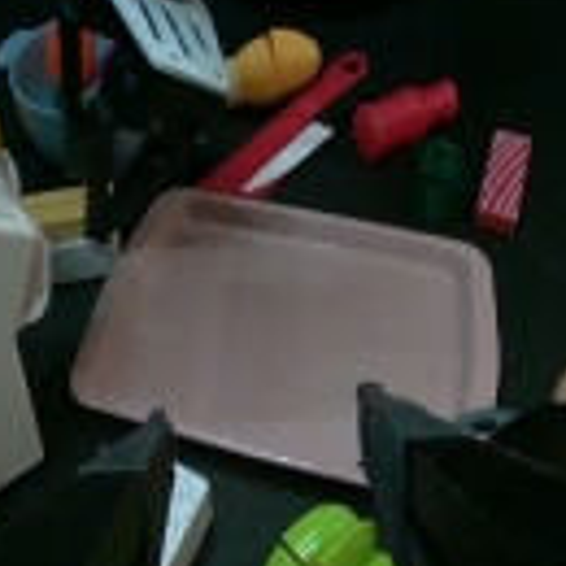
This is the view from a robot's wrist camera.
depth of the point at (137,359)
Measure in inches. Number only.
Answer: 16.5
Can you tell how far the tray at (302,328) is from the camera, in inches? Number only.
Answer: 17.1
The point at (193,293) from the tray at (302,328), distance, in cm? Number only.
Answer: 7.6
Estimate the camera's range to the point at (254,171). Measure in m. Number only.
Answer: 0.523
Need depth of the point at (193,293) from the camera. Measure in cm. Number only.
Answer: 45.3
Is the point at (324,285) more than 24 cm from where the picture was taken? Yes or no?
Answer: Yes.
